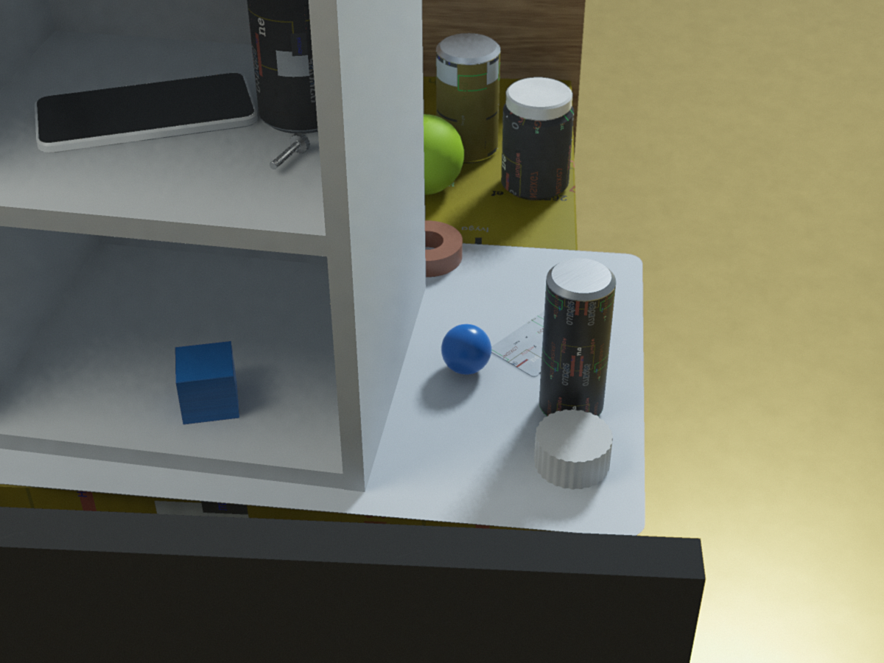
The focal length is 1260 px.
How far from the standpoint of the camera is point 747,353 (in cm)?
247.6

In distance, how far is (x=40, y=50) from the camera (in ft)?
3.406

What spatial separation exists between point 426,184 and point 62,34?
378 mm

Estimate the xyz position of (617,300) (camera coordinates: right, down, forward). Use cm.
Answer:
(16.1, -2.9, 115.6)

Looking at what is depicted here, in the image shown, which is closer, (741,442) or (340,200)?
(340,200)

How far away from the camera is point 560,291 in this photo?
946 millimetres

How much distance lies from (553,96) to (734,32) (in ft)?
8.395

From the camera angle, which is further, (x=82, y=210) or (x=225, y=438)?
(x=225, y=438)

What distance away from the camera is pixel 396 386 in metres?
1.063

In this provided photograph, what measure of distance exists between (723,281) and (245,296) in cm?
171.3

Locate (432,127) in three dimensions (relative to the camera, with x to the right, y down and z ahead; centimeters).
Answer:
(-1.0, -20.3, 125.6)

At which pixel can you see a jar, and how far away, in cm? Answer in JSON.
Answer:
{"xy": [537, 138], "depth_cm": 123.9}

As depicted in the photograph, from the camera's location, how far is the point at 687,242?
277.7cm

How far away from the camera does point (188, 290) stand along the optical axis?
114.2cm

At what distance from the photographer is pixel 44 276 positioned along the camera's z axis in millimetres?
1094

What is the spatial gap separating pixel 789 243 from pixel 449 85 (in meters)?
1.662

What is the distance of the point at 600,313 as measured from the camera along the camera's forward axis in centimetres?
95.2

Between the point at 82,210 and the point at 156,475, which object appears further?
the point at 156,475

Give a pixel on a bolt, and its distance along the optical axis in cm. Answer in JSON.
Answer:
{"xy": [296, 146], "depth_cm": 89.7}
